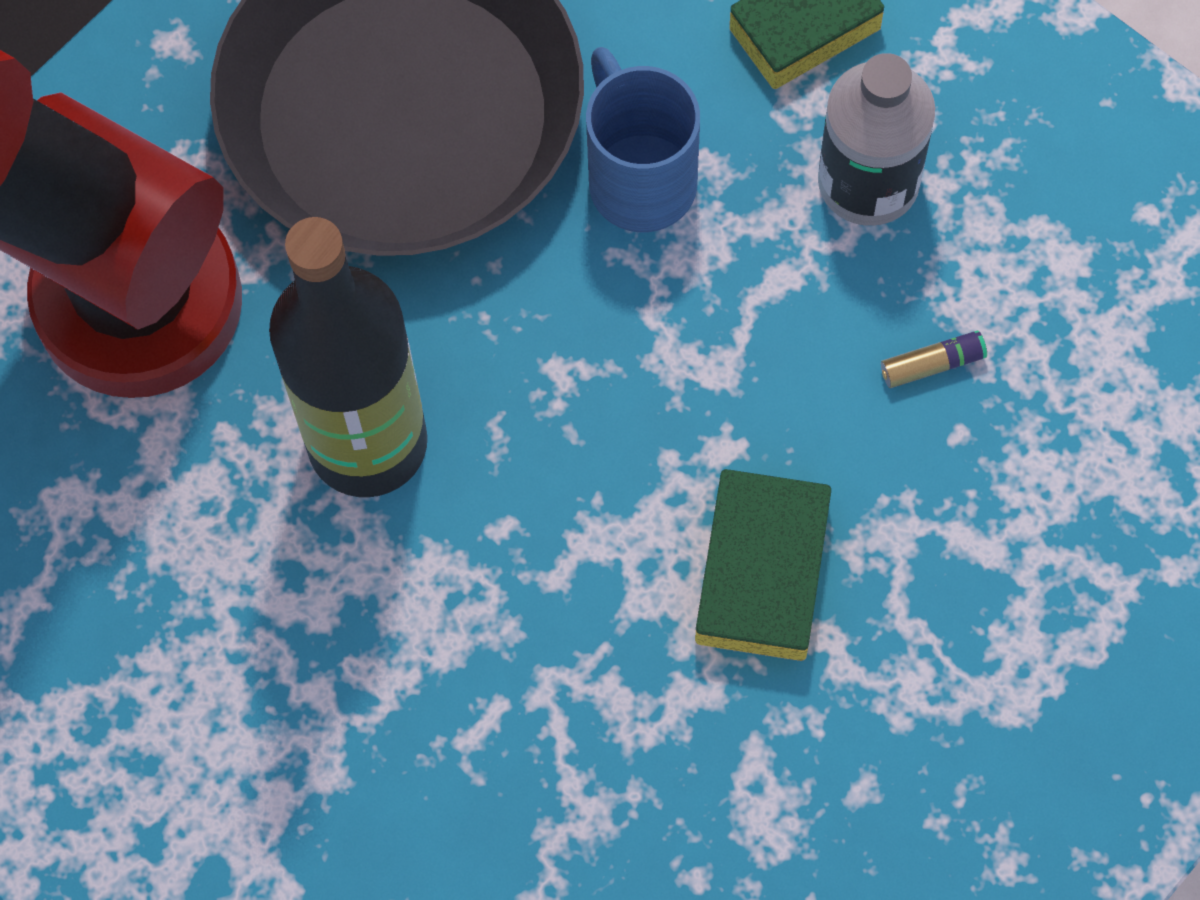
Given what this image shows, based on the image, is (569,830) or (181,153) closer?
(569,830)

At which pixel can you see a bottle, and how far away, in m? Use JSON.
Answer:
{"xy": [875, 141], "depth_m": 1.693}

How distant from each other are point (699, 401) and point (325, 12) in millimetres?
369

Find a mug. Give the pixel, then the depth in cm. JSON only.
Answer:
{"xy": [641, 134], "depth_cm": 181.1}

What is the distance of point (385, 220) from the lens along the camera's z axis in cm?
179.4

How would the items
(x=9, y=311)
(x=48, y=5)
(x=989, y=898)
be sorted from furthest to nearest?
1. (x=48, y=5)
2. (x=9, y=311)
3. (x=989, y=898)

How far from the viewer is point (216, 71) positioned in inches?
70.36

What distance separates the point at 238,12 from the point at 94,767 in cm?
49.5

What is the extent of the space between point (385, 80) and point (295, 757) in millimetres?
456

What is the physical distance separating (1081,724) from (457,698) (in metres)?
0.377

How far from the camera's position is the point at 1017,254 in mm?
1784

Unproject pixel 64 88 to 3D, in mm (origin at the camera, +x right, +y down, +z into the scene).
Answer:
(-353, -238, 1835)

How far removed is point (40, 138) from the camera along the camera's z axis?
4.763 feet

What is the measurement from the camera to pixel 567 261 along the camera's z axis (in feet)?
5.862

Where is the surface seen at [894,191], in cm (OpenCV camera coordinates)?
(18.5, -16.2, 174.8)

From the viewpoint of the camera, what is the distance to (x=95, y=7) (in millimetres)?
2228

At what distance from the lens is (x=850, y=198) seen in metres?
1.762

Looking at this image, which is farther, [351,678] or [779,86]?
[779,86]

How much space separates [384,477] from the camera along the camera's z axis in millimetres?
1707
